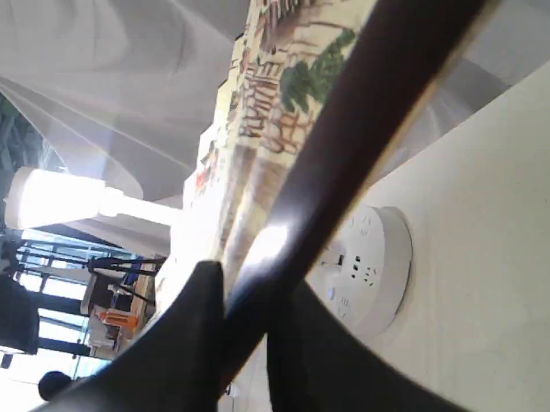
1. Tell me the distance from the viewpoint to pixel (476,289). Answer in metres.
0.445
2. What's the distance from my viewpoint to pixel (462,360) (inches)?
17.5
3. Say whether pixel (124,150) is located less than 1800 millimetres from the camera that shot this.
No.
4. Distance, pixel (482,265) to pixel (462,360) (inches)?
3.1
